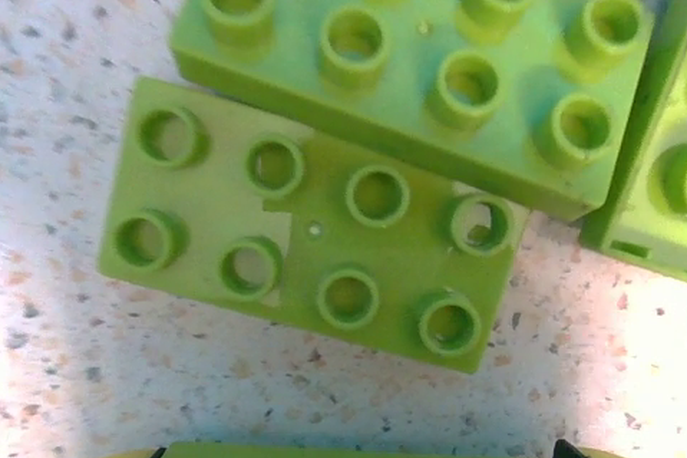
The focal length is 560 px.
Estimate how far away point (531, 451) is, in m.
0.103
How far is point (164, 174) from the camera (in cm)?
8.4
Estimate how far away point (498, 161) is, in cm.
7.6
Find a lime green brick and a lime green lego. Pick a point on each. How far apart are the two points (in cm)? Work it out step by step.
Lime green brick: pixel (248, 213), depth ≈ 8.5 cm
Lime green lego: pixel (433, 49), depth ≈ 7.7 cm
Difference in the image plane ≈ 3.5 cm
Depth difference = 8.5 - 7.7 = 0.8 cm
Total distance = sqrt(difference in the image plane^2 + depth difference^2) = sqrt(3.5^2 + 0.8^2) = 3.6 cm
